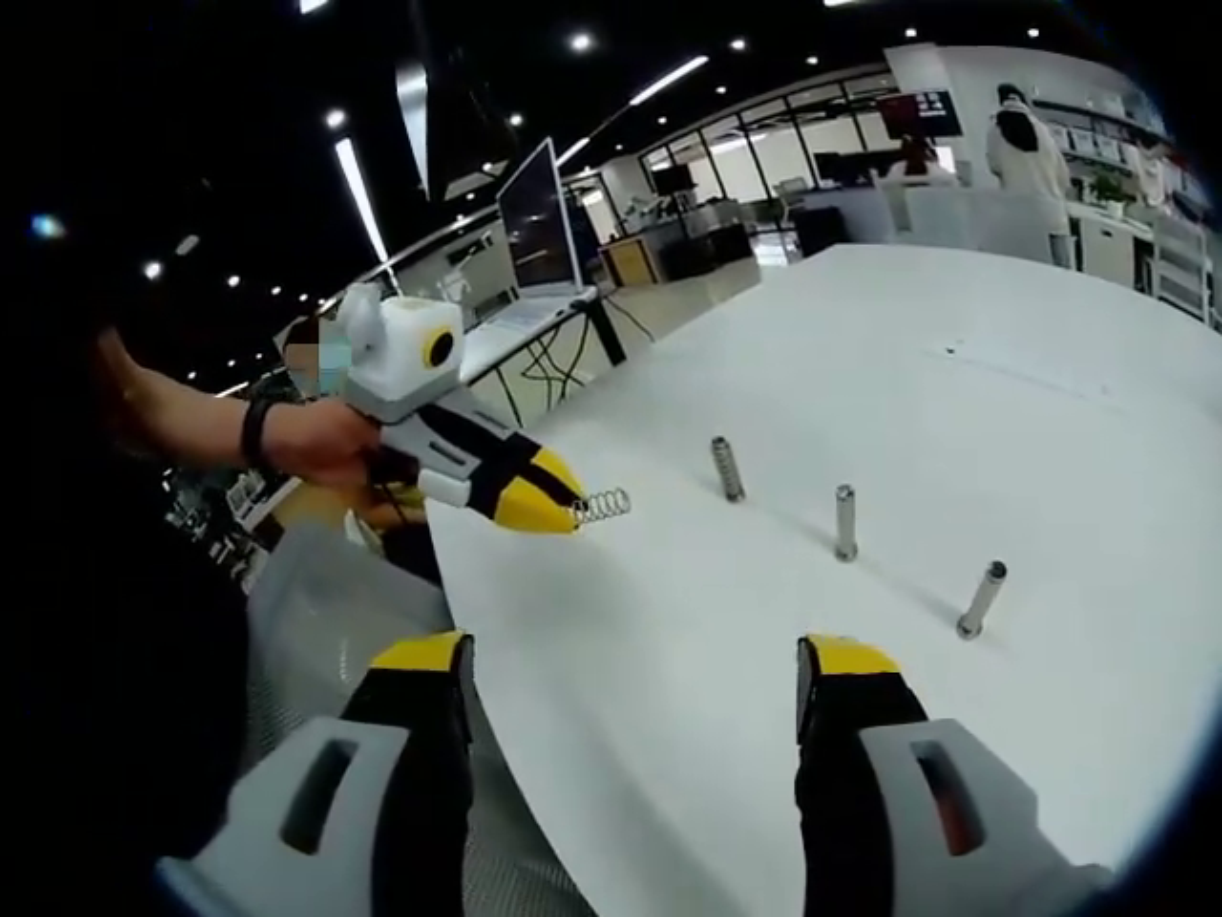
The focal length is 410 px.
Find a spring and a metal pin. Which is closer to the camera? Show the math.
Spring: at (604, 505), depth ≈ 23.9 cm
Metal pin: at (846, 497), depth ≈ 20.6 cm
Comparison: 20.6 < 23.9
Closer: metal pin
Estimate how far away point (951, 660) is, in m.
0.149
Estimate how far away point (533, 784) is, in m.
0.187
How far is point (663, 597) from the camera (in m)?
0.275
